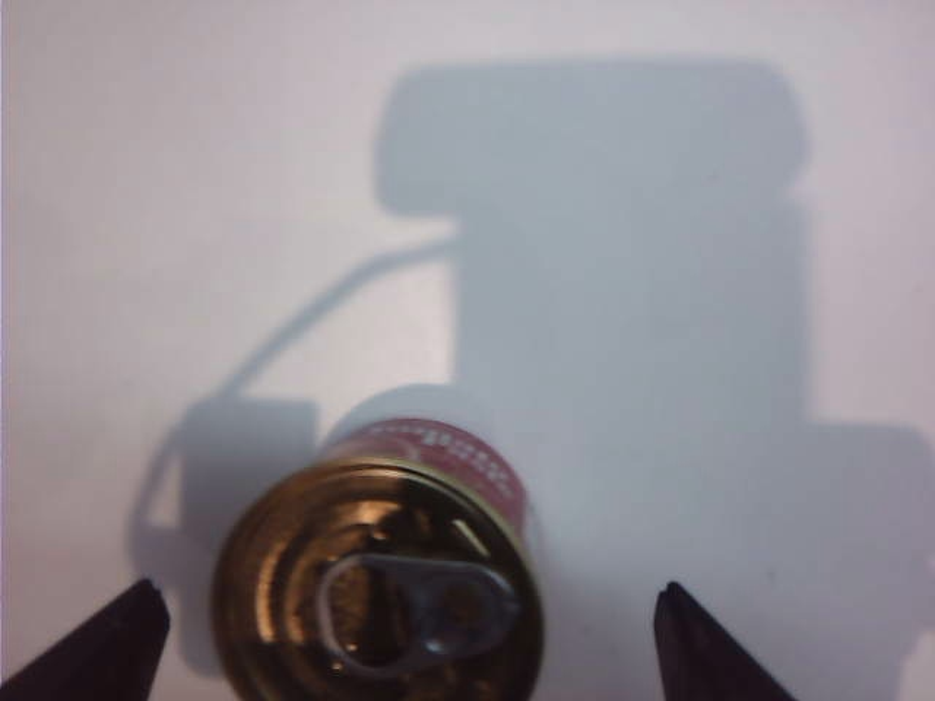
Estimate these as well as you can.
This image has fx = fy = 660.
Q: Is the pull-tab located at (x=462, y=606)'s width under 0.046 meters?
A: yep
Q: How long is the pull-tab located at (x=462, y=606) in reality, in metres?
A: 0.033
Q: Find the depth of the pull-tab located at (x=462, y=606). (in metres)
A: 0.110
